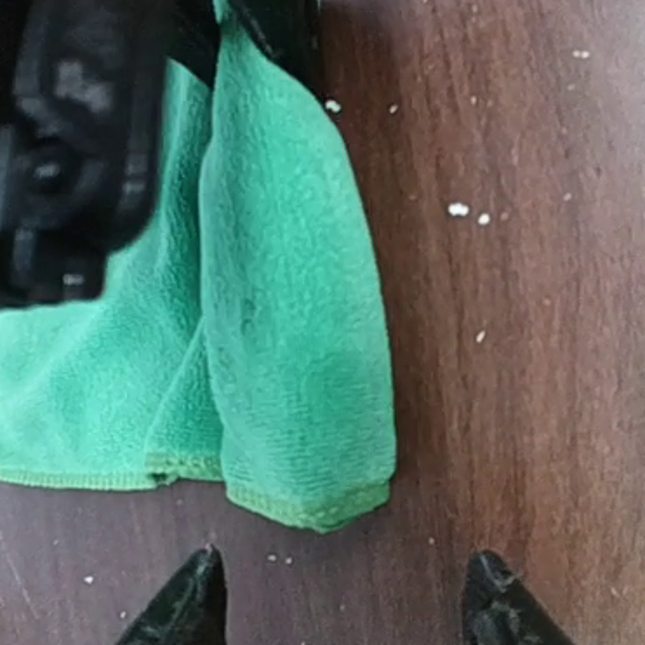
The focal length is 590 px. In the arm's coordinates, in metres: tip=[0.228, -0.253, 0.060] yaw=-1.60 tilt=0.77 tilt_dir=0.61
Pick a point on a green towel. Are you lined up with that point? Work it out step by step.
Green towel: pixel (230, 357)
Where the gripper would land if it went straight down: (443, 521)
Error right in the picture ≈ -0.031 m
Error up in the picture ≈ 0.041 m
Picture right, in the arm's axes = (cos(yaw), sin(yaw)) = (cos(-1.60), sin(-1.60)) = (-0.029, -1.000)
Picture up, in the arm's axes = (-sin(yaw), cos(yaw)) = (1.000, -0.029)
Move = error right × picture right + error up × picture up = -0.031 × (-0.029, -1.000) + 0.041 × (1.000, -0.029) = (0.042, 0.030) m
Target = tip + move = (0.228, -0.253) + (0.042, 0.030) = (0.270, -0.223) m
Distance to move = √(0.042² + 0.030²) = 0.052 m
Lined up (within 0.02 m)? 0.052 ≥ 0.02, so no
